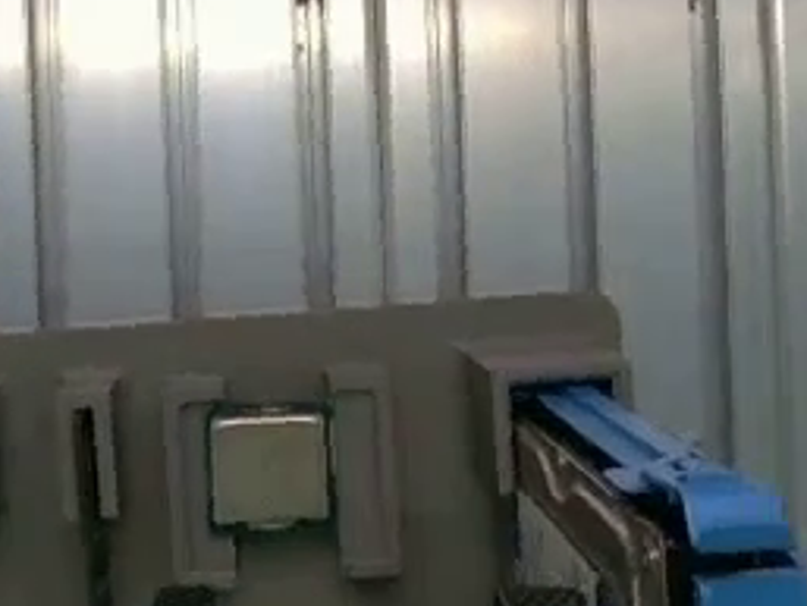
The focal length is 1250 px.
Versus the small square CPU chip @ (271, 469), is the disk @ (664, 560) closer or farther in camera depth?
closer

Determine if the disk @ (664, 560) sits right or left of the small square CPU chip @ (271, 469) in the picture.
right

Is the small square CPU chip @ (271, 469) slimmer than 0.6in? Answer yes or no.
No

